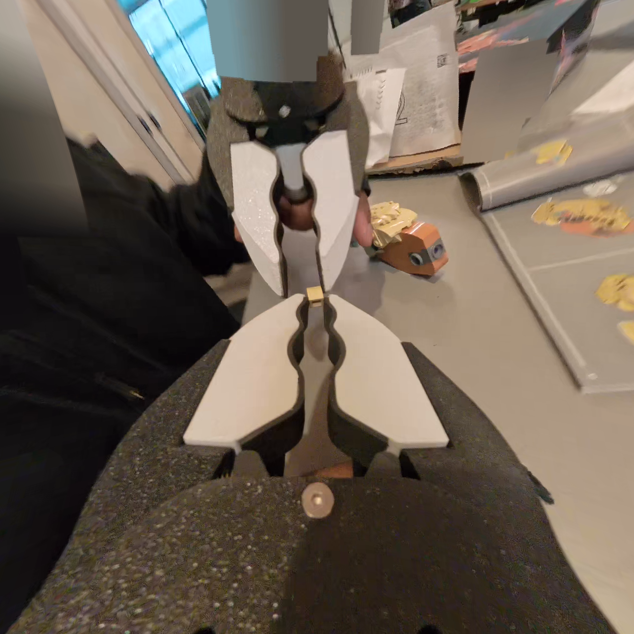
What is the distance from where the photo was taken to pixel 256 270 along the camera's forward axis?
368 millimetres

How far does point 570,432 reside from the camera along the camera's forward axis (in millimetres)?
130

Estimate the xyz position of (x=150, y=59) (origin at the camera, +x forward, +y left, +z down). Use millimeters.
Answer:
(3081, 1933, -2978)

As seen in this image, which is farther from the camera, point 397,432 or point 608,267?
point 608,267

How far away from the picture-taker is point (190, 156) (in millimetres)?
3325

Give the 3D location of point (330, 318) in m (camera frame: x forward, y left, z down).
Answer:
(0.112, -0.006, 0.001)

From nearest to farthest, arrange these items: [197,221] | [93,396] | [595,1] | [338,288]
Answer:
[93,396] < [338,288] < [197,221] < [595,1]

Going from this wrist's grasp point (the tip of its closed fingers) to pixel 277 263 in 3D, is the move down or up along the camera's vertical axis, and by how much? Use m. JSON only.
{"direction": "up", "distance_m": 0.020}

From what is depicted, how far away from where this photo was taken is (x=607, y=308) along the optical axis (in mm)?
158

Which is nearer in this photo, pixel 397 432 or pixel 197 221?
pixel 397 432

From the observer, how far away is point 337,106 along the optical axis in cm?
15.5

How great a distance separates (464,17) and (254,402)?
15.381 feet

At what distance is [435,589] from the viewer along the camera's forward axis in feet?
0.13

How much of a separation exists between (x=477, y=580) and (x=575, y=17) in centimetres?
59.2

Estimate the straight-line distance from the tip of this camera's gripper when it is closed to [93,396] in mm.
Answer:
178

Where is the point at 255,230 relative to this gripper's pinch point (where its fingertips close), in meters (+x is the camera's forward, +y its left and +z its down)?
(0.004, 0.034, -0.038)

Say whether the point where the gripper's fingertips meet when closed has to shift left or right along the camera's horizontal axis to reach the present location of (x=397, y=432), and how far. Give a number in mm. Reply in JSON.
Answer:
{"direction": "right", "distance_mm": 20}

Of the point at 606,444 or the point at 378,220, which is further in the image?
the point at 378,220

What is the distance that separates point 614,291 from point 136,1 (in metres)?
5.69

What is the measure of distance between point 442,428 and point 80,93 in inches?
131.65

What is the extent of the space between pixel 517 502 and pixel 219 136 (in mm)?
201

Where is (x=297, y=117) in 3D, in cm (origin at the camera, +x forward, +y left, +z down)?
(15.2, 1.1, -11.4)

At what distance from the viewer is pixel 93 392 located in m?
0.19

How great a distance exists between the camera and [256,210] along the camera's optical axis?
5.87 inches

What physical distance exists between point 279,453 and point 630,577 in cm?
14.0

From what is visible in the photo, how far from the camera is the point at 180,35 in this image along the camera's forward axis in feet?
12.10

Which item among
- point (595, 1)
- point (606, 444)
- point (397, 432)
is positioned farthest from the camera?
point (595, 1)
